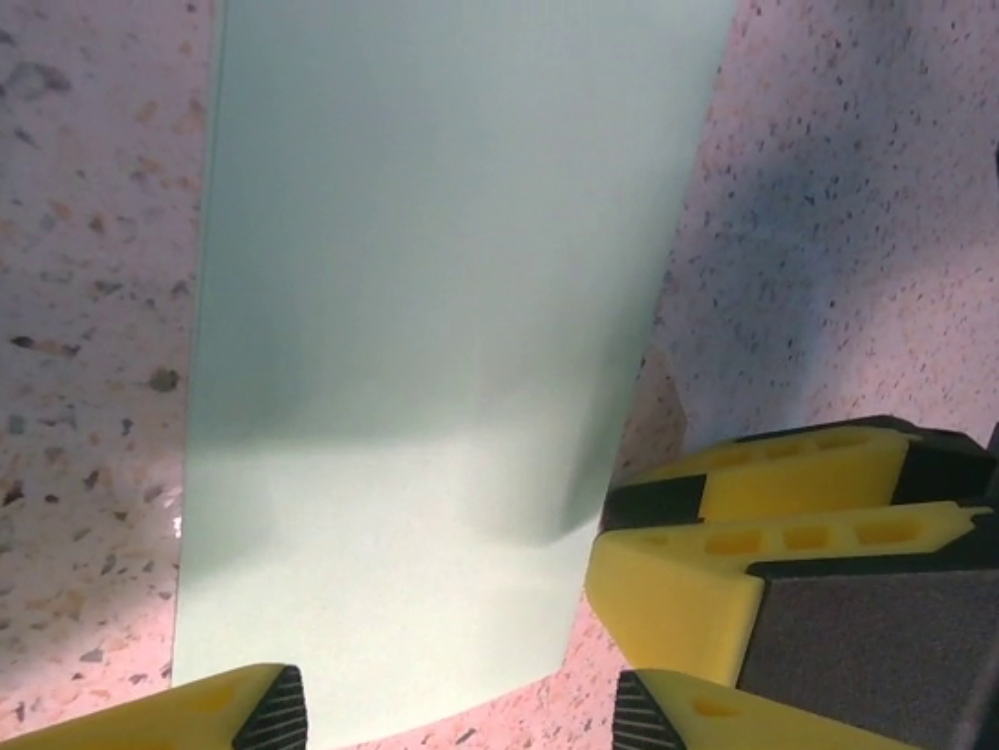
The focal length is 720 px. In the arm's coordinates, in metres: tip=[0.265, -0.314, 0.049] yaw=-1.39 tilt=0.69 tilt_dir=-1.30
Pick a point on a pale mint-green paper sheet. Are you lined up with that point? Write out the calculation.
Pale mint-green paper sheet: at (447, 182)
Where the gripper would land if it went straight down: (316, 567)
Gap right in the image ≈ 0.028 m
Gap up in the image ≈ 0.060 m
Image right, in the arm's axes = (cos(yaw), sin(yaw)) = (cos(-1.39), sin(-1.39)) = (0.180, -0.984)
Image up, in the arm's axes = (-sin(yaw), cos(yaw)) = (0.984, 0.180)
Move = gap right · image right + gap up · image up = 0.028 · (0.180, -0.984) + 0.060 · (0.984, 0.180) = (0.064, -0.017) m
Goal = tip + move = (0.265, -0.314) + (0.064, -0.017) = (0.329, -0.331) m
Length of the move = √(0.064² + (-0.017)²) = 0.066 m
Lined up (within 0.02 m)? 0.066 ≥ 0.02, so no
